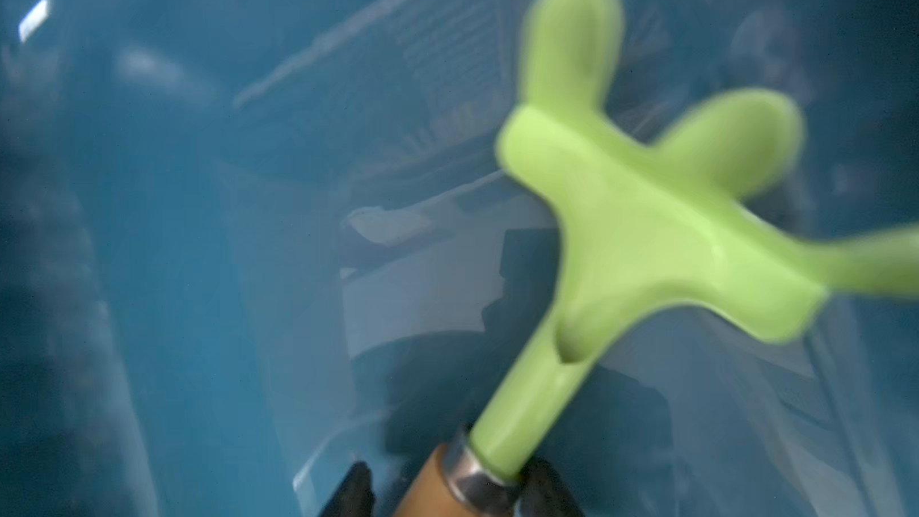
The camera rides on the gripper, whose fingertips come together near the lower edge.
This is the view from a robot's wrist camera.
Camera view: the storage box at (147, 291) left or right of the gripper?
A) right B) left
B
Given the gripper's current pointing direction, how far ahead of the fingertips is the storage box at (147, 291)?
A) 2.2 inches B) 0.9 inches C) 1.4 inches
C
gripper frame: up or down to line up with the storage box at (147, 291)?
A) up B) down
A
